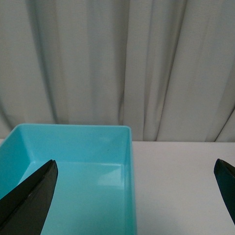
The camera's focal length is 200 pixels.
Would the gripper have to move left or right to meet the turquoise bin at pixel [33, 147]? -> left
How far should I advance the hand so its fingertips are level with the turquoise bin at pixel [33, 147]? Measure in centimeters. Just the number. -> 27.7
